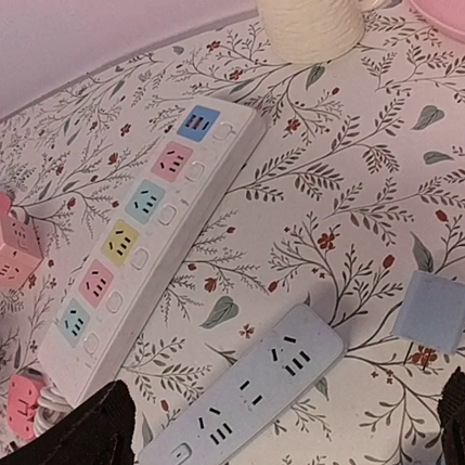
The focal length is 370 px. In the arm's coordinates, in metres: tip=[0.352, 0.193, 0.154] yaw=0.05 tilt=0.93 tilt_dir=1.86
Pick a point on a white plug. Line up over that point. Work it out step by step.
White plug: pixel (286, 363)
Spot straight below the gripper: (358, 389)
Error right in the image ≈ -0.039 m
Error up in the image ≈ 0.019 m
Image right, in the arm's axes = (cos(yaw), sin(yaw)) = (cos(0.05), sin(0.05)) = (0.999, 0.050)
Image up, in the arm's axes = (-sin(yaw), cos(yaw)) = (-0.050, 0.999)
Move = error right · image right + error up · image up = -0.039 · (0.999, 0.050) + 0.019 · (-0.050, 0.999) = (-0.040, 0.017) m
Target = tip + move = (0.352, 0.193) + (-0.040, 0.017) = (0.312, 0.210) m
Length of the move = √((-0.040)² + 0.017²) = 0.043 m
Already lined up (within 0.02 m)? 0.043 ≥ 0.02, so no
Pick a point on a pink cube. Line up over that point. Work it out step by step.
Pink cube: pixel (10, 256)
Spot straight below the gripper: (358, 389)
Error right in the image ≈ -0.350 m
Error up in the image ≈ 0.118 m
Image right, in the arm's axes = (cos(yaw), sin(yaw)) = (cos(0.05), sin(0.05)) = (0.999, 0.050)
Image up, in the arm's axes = (-sin(yaw), cos(yaw)) = (-0.050, 0.999)
Move = error right · image right + error up · image up = -0.350 · (0.999, 0.050) + 0.118 · (-0.050, 0.999) = (-0.356, 0.100) m
Target = tip + move = (0.352, 0.193) + (-0.356, 0.100) = (-0.004, 0.293) m
Length of the move = √((-0.356)² + 0.100²) = 0.370 m
Already lined up (within 0.02 m)? 0.370 ≥ 0.02, so no
